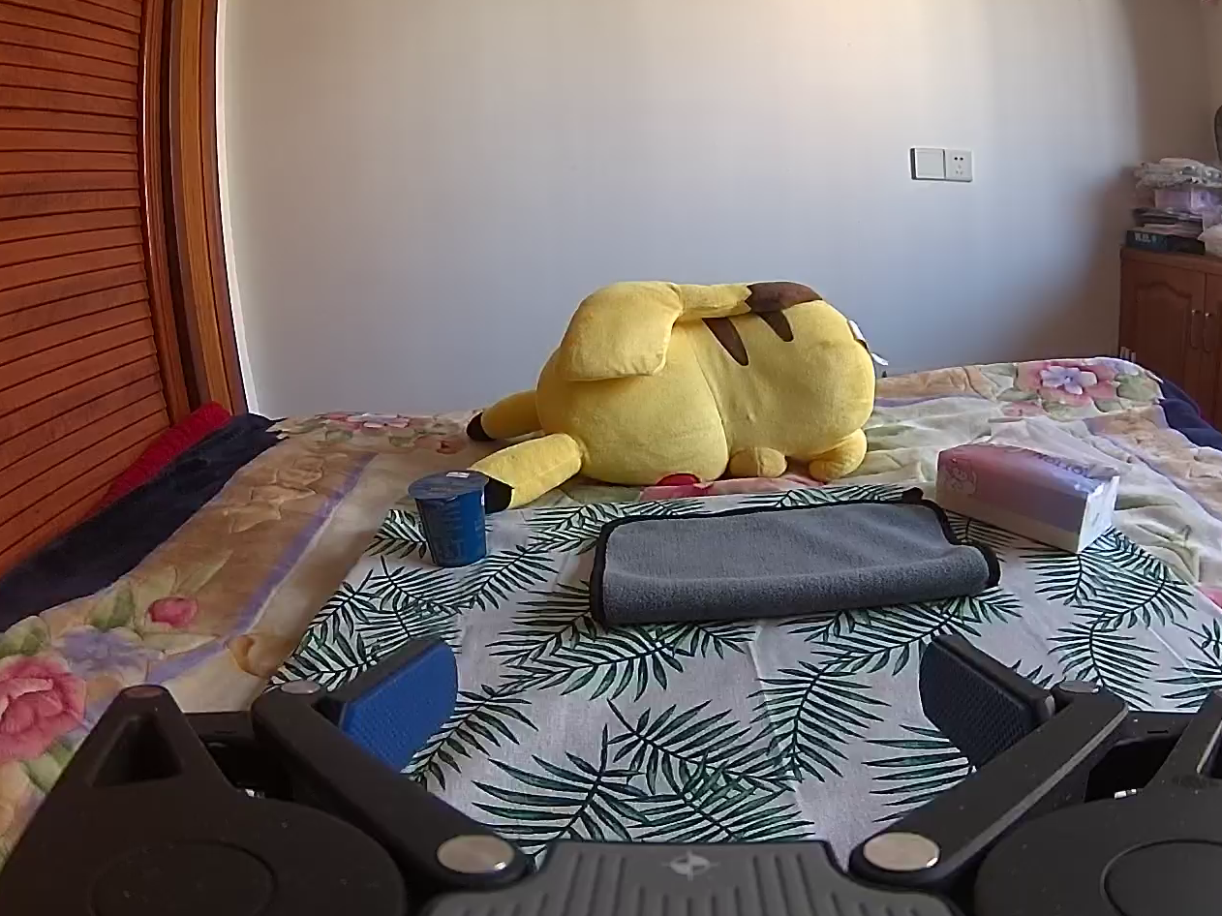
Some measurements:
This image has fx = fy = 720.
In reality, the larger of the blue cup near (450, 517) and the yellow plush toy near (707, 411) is the yellow plush toy.
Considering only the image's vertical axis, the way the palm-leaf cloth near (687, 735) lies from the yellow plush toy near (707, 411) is down.
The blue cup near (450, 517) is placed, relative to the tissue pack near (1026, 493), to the left in this shot.
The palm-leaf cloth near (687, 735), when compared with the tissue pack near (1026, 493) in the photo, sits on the left.
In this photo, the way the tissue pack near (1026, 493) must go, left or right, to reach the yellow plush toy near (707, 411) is left.
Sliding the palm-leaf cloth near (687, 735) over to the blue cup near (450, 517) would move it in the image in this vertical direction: up.
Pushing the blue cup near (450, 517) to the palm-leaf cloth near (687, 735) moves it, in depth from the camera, closer
